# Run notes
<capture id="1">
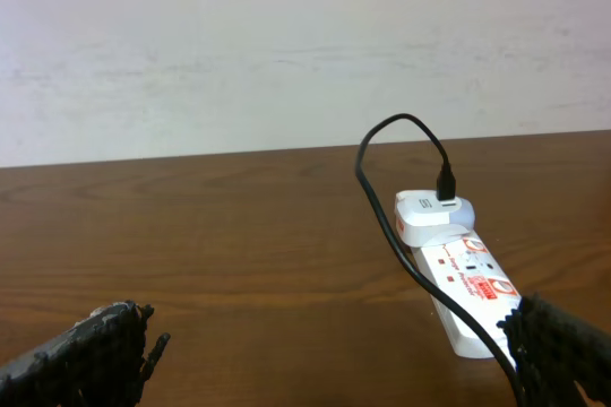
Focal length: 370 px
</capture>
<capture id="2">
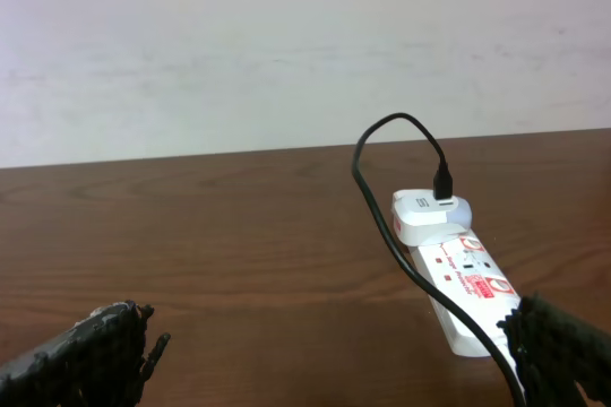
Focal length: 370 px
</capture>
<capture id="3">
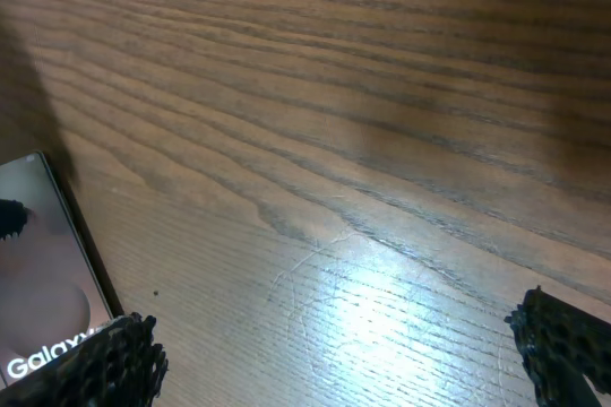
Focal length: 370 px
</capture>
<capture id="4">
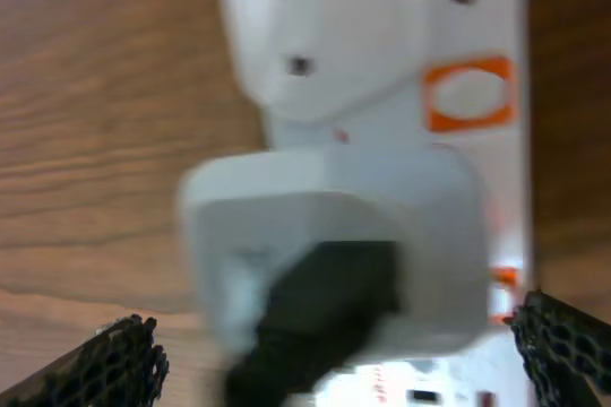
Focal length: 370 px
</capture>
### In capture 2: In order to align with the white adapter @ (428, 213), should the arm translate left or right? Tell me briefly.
Going by the photo, right.

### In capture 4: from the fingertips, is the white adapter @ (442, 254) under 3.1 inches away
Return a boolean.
true

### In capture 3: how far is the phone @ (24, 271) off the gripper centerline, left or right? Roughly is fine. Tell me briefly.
Roughly 8 inches left.

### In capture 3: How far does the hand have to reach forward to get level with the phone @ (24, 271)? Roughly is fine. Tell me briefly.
Roughly 5 inches.

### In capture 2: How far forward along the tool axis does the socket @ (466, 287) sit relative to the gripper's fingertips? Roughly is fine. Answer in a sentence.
It's 6 inches.

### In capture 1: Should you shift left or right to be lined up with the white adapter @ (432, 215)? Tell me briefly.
Right, as far as I can tell.

